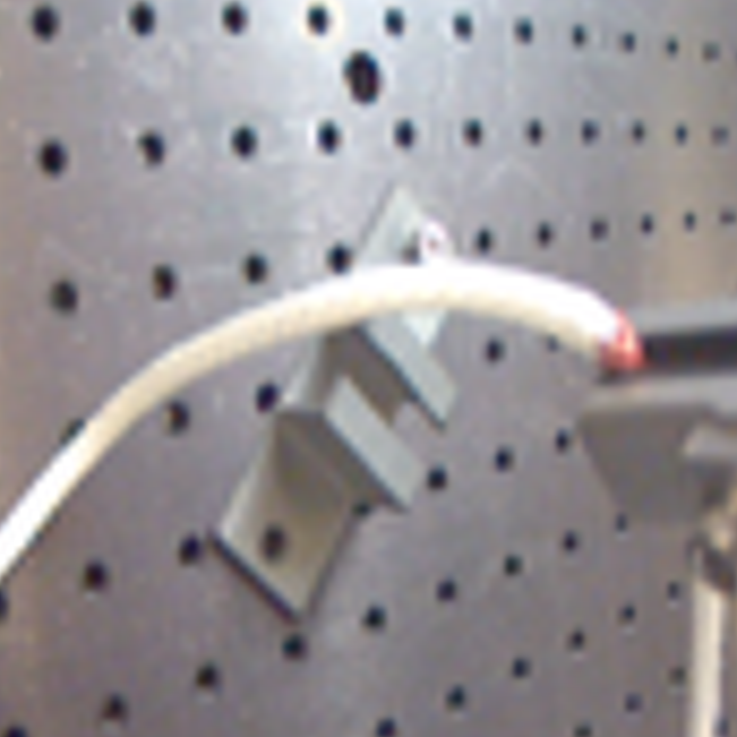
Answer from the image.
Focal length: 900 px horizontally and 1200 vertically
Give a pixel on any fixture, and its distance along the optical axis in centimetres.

(x=338, y=458), 22 cm

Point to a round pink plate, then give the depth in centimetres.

Can't see any round pink plate.

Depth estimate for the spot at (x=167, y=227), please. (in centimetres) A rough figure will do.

21

